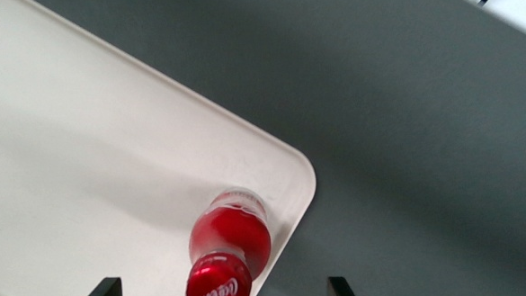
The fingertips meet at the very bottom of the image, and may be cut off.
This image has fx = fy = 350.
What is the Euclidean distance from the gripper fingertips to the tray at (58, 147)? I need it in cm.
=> Estimated at 24.7 cm.
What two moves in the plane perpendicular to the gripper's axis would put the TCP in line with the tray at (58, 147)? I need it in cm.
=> Shift 16.5 cm to the left and 4.8 cm up.
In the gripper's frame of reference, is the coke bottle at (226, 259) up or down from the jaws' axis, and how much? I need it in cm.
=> Moving 0.9 cm up aligns it.
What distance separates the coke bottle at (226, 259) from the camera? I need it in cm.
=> Its depth is about 16.1 cm.
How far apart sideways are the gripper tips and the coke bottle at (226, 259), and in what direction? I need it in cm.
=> Around 0.2 cm to the right.
